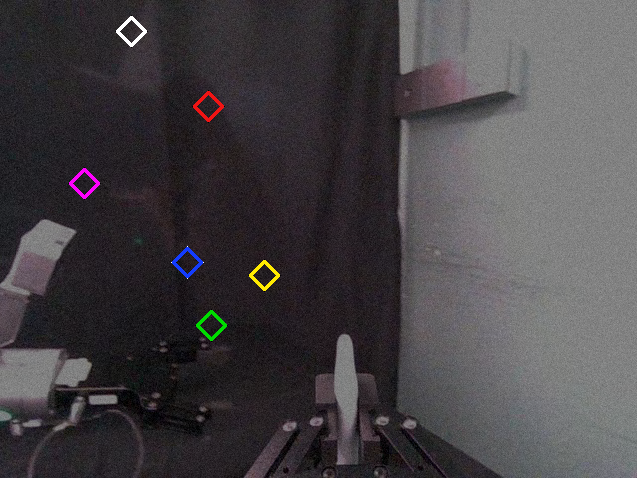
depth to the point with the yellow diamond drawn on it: 0.888 m
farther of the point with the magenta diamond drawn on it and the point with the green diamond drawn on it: the point with the green diamond drawn on it
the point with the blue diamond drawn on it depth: 0.824 m
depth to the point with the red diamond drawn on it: 0.784 m
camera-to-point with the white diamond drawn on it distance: 0.709 m
